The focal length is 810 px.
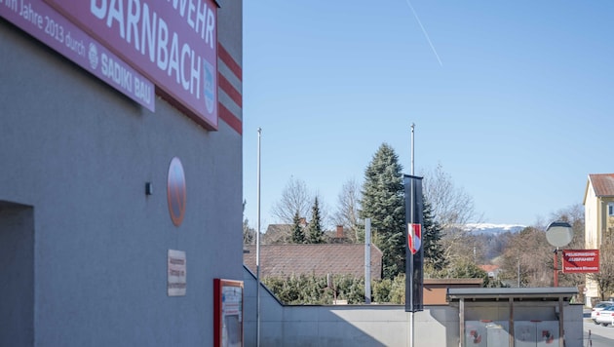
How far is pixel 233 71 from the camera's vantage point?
41.7 ft

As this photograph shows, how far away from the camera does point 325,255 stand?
45.0 m

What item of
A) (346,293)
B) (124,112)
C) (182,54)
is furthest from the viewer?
(346,293)

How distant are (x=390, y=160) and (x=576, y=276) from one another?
66.2 feet

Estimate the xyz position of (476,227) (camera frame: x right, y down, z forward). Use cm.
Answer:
(1350, 432, 6500)

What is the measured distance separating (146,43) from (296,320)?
1793 centimetres

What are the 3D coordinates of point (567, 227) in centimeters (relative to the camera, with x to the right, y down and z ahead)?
(788, 163, 2461)

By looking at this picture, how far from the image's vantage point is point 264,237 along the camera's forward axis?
75438 mm

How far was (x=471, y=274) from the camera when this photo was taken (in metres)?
38.7

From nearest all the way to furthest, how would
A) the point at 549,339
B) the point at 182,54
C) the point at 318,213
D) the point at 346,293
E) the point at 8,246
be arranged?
the point at 8,246
the point at 182,54
the point at 549,339
the point at 346,293
the point at 318,213

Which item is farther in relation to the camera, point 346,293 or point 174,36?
point 346,293

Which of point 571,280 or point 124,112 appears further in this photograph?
point 571,280

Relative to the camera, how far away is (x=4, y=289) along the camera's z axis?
6297 millimetres

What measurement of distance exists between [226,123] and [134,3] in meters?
4.22

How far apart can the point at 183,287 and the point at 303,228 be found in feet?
192

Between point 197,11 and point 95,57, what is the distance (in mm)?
3441

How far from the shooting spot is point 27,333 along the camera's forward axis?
6254mm

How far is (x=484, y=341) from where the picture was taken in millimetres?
23172

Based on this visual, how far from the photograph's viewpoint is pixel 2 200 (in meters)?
5.88

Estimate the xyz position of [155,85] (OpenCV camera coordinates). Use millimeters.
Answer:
(-1646, -958, 8844)

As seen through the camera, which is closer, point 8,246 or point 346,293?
point 8,246

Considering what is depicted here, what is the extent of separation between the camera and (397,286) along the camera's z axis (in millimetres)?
34344

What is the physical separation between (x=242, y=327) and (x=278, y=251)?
105 ft
